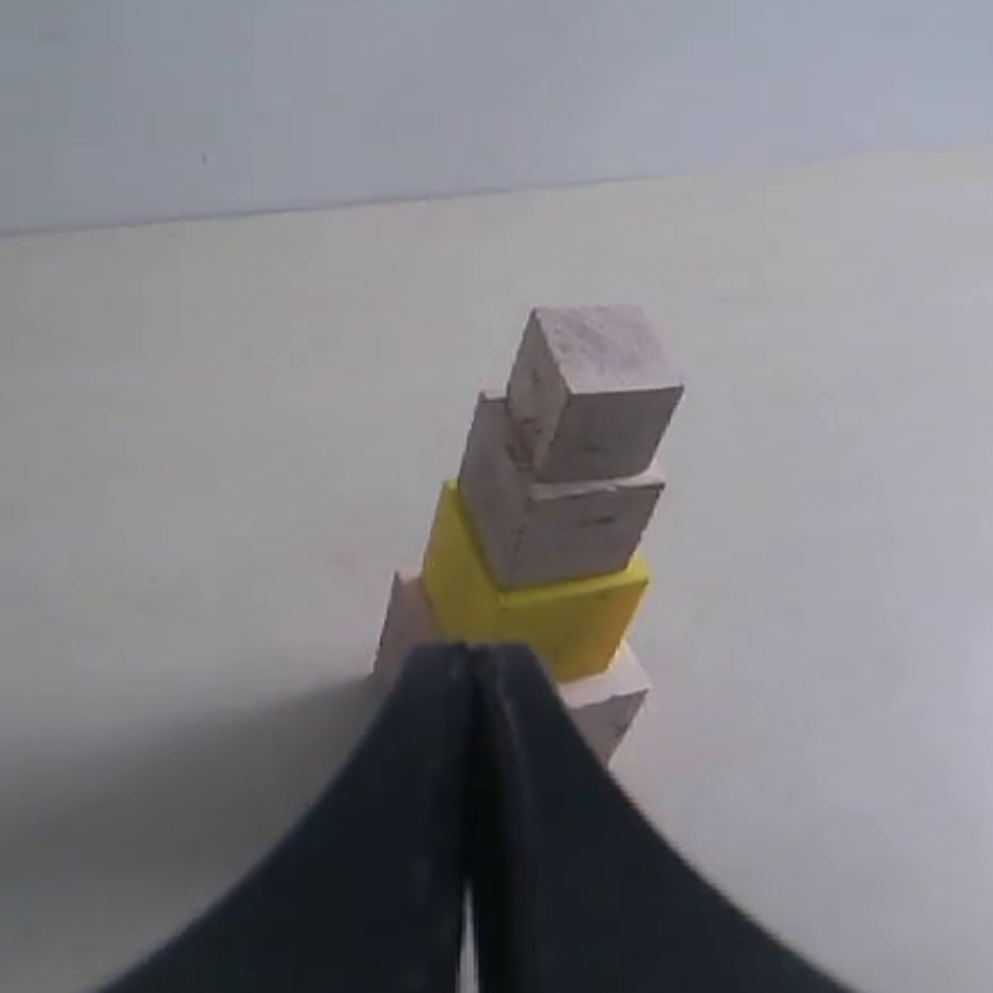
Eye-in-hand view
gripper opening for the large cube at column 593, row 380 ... 5 centimeters
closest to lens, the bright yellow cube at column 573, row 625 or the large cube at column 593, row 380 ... the large cube
